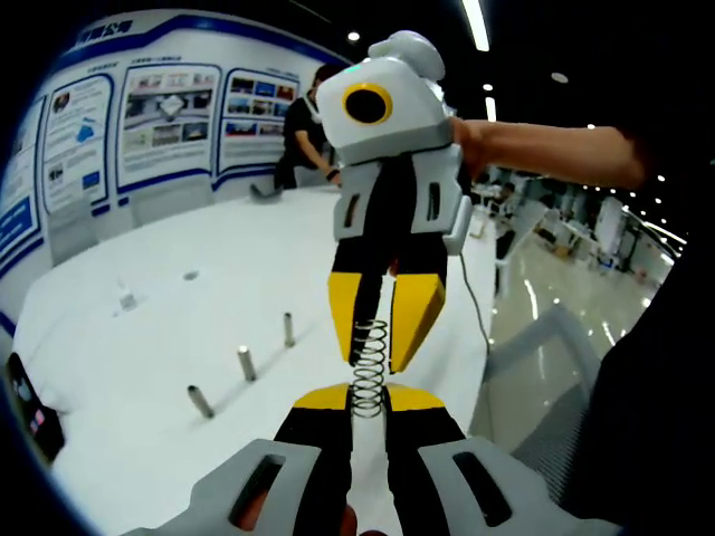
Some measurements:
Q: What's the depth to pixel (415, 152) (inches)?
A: 5.1 in from the camera.
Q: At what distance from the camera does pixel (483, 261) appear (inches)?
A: Its depth is about 29.7 in.
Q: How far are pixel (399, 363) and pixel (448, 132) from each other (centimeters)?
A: I get 13.1 cm.
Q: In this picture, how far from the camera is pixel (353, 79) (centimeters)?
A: It's 9.1 cm away.
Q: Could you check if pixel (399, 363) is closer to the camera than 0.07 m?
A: no
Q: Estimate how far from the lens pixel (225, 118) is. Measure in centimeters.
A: Close to 158.1 cm.
